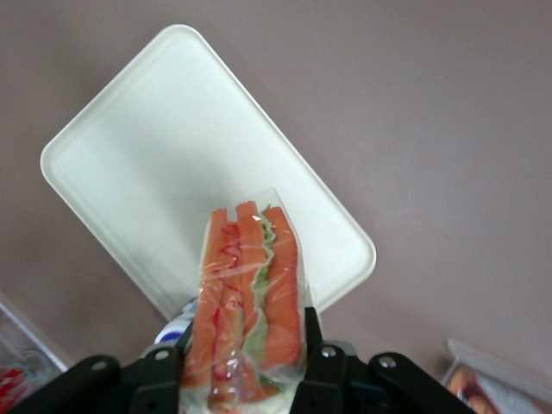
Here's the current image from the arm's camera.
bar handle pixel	Can't see any bar handle.
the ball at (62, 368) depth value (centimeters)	Not in frame.
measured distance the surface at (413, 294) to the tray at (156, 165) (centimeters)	36.3
